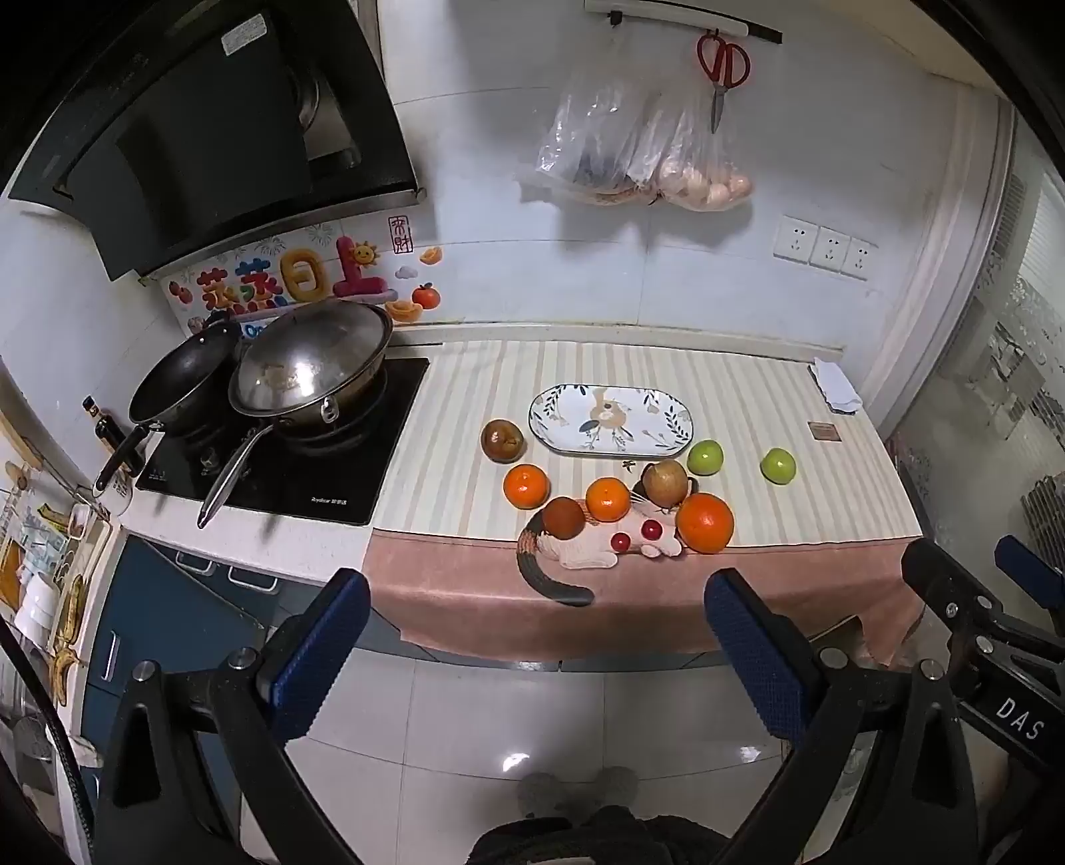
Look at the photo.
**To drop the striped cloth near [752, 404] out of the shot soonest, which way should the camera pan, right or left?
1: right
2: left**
2

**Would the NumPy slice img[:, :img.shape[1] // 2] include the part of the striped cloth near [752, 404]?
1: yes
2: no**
2

